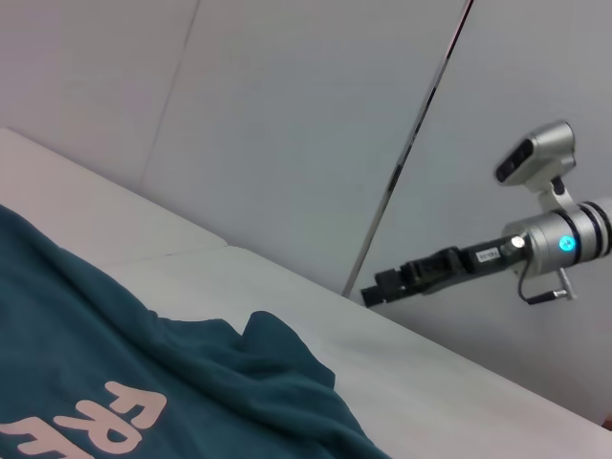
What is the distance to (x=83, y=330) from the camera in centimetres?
46.1

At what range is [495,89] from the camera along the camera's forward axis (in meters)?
0.76

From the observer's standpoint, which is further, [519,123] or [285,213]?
[285,213]

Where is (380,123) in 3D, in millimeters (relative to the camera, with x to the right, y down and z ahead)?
(111, -153, 809)

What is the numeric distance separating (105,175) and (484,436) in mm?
710

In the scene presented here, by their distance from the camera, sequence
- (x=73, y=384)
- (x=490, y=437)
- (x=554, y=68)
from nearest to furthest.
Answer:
1. (x=73, y=384)
2. (x=490, y=437)
3. (x=554, y=68)

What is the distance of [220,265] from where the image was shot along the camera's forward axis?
0.76 meters

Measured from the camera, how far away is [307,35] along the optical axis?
836 millimetres

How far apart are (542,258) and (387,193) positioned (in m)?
0.28

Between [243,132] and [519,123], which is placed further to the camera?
[243,132]

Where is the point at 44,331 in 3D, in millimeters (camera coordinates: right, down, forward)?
(-190, 73, 438)

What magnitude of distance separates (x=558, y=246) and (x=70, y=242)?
0.51 metres

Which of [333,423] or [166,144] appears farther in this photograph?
[166,144]

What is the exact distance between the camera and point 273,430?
427mm

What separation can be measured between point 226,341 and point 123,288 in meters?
0.10

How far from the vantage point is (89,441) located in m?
0.34

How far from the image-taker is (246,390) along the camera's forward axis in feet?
1.48

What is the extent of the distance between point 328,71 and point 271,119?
109 millimetres

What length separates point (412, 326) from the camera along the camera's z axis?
0.81m

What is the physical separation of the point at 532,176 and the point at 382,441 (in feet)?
1.11

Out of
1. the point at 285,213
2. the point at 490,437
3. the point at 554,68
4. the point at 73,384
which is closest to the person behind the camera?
the point at 73,384

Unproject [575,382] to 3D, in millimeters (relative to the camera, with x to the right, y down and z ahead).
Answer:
(352, 190, 752)

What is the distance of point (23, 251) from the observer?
1.829 ft
